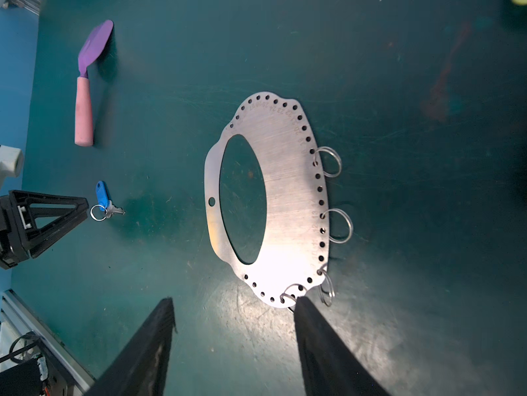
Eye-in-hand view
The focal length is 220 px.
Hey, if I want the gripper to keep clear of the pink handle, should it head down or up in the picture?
down
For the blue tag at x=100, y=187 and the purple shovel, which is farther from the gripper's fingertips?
purple shovel
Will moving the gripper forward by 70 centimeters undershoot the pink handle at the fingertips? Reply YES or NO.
NO.
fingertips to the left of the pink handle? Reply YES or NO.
NO.
